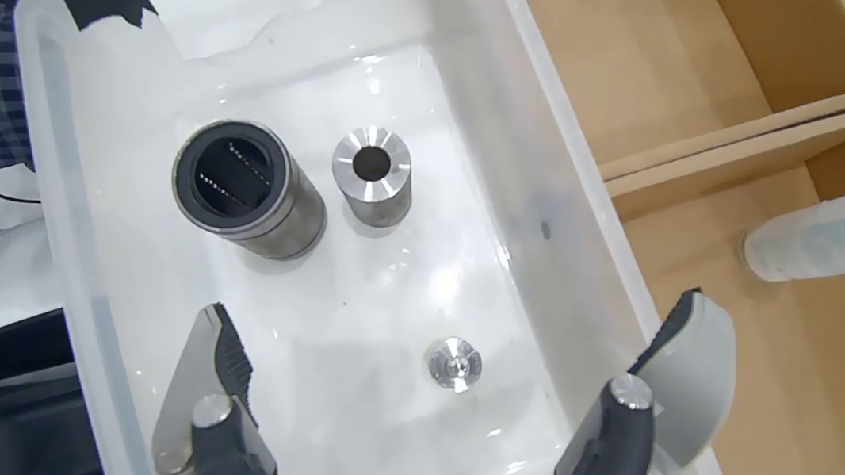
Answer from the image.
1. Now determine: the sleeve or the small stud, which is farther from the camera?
The small stud
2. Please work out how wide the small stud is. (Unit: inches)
~1.4in
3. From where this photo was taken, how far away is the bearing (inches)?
~7.8in
